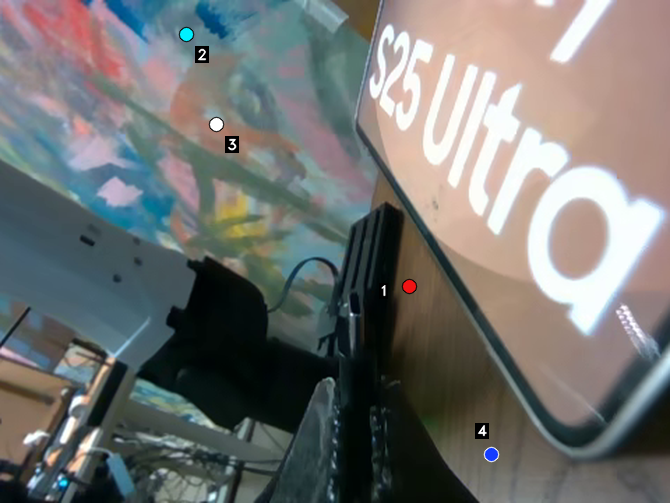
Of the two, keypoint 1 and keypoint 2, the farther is keypoint 2.
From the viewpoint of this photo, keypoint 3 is 92.2 cm away.
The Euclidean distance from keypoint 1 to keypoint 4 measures 16.6 cm.
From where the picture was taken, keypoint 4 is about 24.6 cm away.
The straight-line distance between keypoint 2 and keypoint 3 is 18.4 cm.
